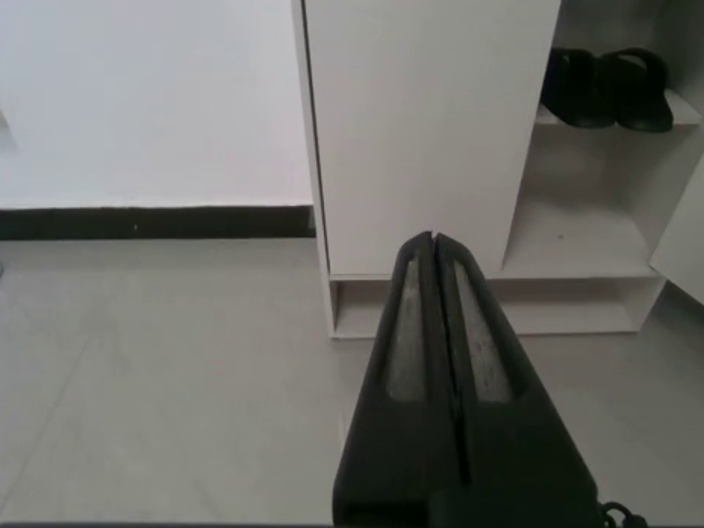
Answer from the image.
- dist the surface at 5,68 to the surface at 276,124: 35.2 centimeters
- dist the surface at 352,71 to the surface at 642,115: 31.5 centimeters
- dist the surface at 626,139 to the surface at 467,203: 33.4 centimeters
- depth of the surface at 352,71: 43.0 centimeters
- larger camera distance the surface at 5,68 or the surface at 403,27: the surface at 5,68
